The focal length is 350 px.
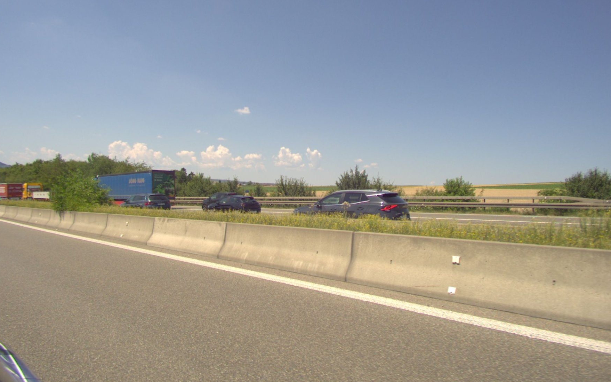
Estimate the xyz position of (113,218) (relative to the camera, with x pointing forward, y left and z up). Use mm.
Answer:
(12092, 6844, -954)

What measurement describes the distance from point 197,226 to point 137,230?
3.28m

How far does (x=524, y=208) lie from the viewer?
71.6ft

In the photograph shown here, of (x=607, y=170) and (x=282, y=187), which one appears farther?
(x=282, y=187)

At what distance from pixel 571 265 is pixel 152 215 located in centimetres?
1207

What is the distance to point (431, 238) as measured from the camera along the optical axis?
17.0 feet

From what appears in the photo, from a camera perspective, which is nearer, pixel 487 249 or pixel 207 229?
pixel 487 249

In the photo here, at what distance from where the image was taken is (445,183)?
2844 centimetres

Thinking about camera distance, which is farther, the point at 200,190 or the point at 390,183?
the point at 200,190

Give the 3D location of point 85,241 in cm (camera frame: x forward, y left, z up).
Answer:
(1098, 715, -160)

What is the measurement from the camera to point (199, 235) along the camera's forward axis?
8.68 metres

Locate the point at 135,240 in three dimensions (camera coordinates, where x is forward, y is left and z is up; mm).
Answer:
(10539, 5277, -1492)

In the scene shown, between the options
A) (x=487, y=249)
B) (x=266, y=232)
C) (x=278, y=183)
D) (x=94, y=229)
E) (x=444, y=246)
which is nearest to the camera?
(x=487, y=249)

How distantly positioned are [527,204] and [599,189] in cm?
486

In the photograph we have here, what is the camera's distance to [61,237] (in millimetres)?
12327

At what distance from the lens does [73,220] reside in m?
14.7

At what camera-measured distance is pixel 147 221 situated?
1050 cm

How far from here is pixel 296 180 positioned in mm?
37037

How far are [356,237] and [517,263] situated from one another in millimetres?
2330

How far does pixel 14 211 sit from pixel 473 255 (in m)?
26.9

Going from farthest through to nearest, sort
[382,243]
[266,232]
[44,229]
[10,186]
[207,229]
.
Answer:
[10,186] → [44,229] → [207,229] → [266,232] → [382,243]

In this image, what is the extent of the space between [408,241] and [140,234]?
8.52 m

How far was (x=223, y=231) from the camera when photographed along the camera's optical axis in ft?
26.9
